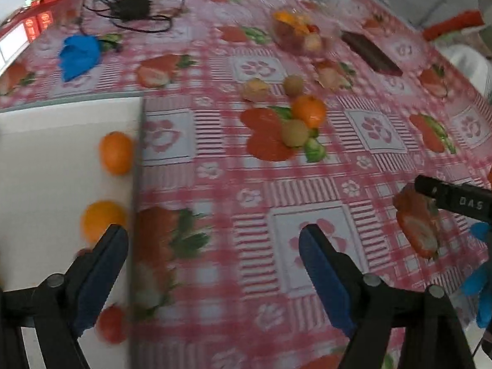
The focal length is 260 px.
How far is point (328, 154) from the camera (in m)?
0.23
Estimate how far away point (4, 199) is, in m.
0.18
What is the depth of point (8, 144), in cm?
22.4
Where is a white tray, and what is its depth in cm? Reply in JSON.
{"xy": [28, 174], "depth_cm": 20.1}
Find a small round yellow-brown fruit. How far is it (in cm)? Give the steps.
Position in the image: (293, 130)
Opposite edges: (295, 119), (295, 147)
Apparent size = 147 - 119 = 28 px
Real size ≈ 2.6 cm
Distance from the camera = focal length × real size / apparent size = 260 × 2.6 / 28 = 24.1 cm
